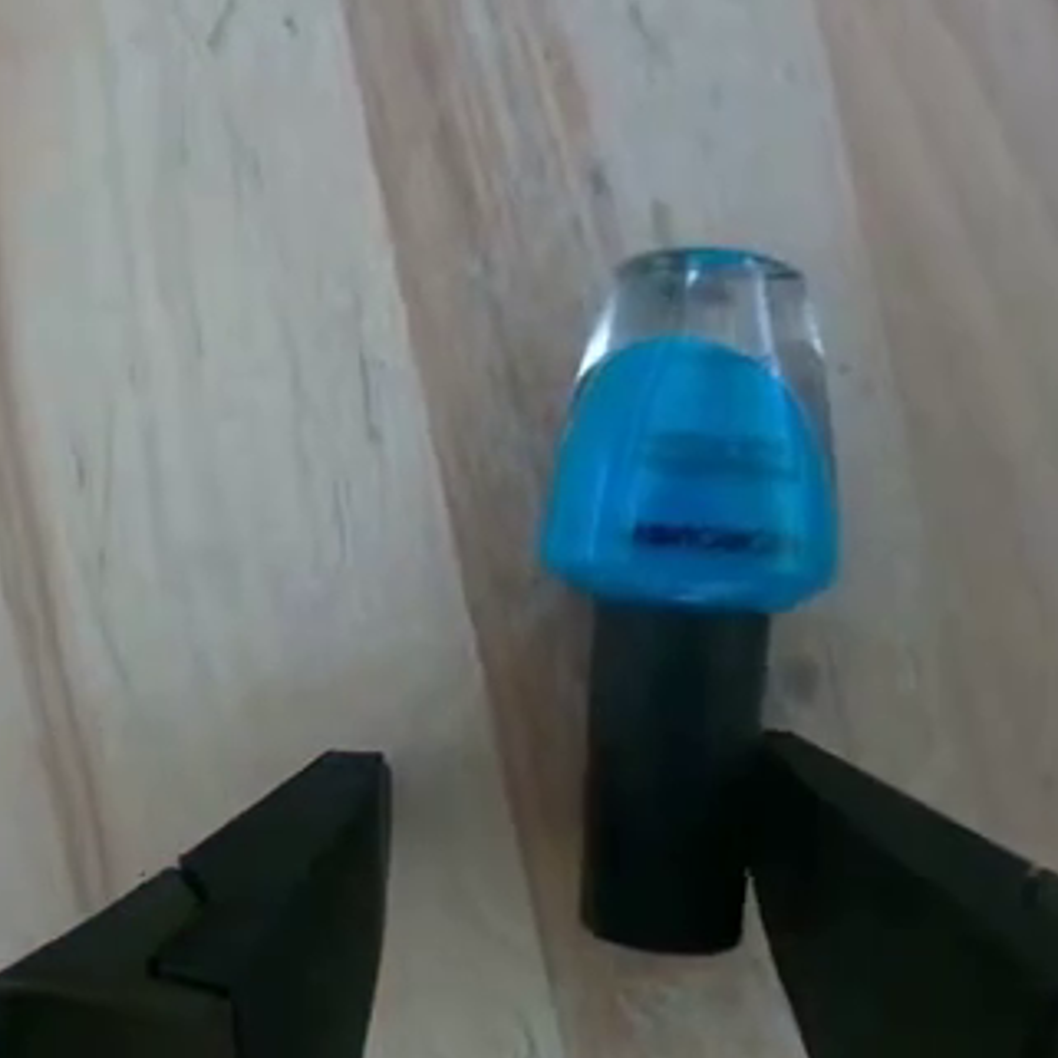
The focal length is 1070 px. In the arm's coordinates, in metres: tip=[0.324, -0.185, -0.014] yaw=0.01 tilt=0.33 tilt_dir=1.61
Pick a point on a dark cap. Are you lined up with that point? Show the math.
Dark cap: at (677, 809)
Where the gripper would land: (569, 771)
Error right in the picture: about 0.009 m
Error up in the picture: about -0.001 m
Picture right, in the arm's axes = (cos(yaw), sin(yaw)) = (cos(0.01), sin(0.01)) = (1.000, 0.010)
Picture up, in the arm's axes = (-sin(yaw), cos(yaw)) = (-0.010, 1.000)
Move = error right * picture right + error up * picture up = 0.009 * (1.000, 0.010) + (-0.001) * (-0.010, 1.000) = (0.009, -0.001) m
Target = tip + move = (0.324, -0.185) + (0.009, -0.001) = (0.333, -0.186) m
Length of the move = sqrt(0.009^2 + (-0.001)^2) = 0.009 m
Lined up (within 0.02 m)? 0.009 < 0.02, so yes
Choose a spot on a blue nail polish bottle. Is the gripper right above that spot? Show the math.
Blue nail polish bottle: at (693, 476)
Where the gripper would land: (569, 771)
Error right in the picture: about 0.010 m
Error up in the picture: about 0.029 m
Picture right, in the arm's axes = (cos(yaw), sin(yaw)) = (cos(0.01), sin(0.01)) = (1.000, 0.010)
Picture up, in the arm's axes = (-sin(yaw), cos(yaw)) = (-0.010, 1.000)
Move = error right * picture right + error up * picture up = 0.010 * (1.000, 0.010) + 0.029 * (-0.010, 1.000) = (0.010, 0.029) m
Target = tip + move = (0.324, -0.185) + (0.010, 0.029) = (0.334, -0.156) m
Length of the move = sqrt(0.010^2 + 0.029^2) = 0.031 m
Lined up (within 0.02 m)? 0.031 >= 0.02, so no
